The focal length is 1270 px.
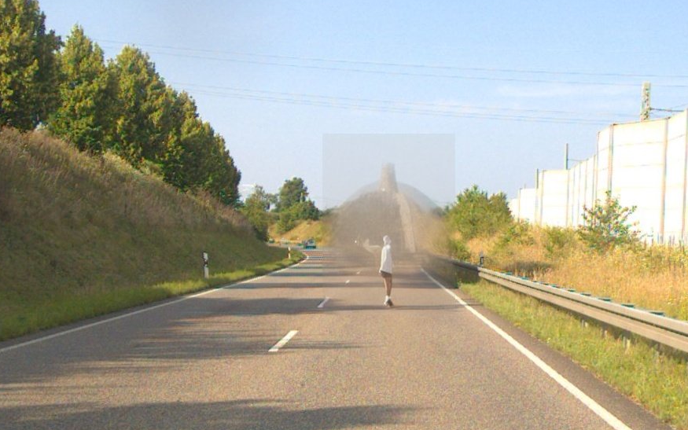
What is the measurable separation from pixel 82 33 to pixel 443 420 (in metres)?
59.5

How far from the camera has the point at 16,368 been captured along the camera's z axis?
14.9 metres

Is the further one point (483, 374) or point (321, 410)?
point (483, 374)

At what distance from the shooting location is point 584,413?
442 inches

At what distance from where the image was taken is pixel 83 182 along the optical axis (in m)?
57.4

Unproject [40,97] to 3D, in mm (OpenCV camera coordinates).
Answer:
(-11908, -4411, 50848)

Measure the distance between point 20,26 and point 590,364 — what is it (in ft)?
128

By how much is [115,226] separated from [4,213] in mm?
16383

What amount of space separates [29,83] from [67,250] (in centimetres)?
1269

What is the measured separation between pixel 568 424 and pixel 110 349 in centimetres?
857

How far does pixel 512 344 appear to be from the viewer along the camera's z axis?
18.8 metres

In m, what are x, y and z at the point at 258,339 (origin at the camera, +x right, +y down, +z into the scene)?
(-1.28, 1.79, 19.11)

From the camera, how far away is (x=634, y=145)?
61106 millimetres

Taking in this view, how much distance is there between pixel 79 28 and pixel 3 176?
84.8 ft

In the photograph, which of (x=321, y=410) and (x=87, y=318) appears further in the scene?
(x=87, y=318)

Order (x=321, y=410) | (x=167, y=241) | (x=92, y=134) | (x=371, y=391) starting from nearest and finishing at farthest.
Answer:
1. (x=321, y=410)
2. (x=371, y=391)
3. (x=167, y=241)
4. (x=92, y=134)

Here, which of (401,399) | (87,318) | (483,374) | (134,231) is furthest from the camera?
(134,231)

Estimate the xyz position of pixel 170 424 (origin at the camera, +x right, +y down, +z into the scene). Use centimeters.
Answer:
(-142, 164, 1049)

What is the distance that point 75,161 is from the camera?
60429 mm

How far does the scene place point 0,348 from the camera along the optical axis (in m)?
17.3

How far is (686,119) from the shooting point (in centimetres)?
5399

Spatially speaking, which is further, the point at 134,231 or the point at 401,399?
the point at 134,231

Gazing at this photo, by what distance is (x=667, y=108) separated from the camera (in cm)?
6487
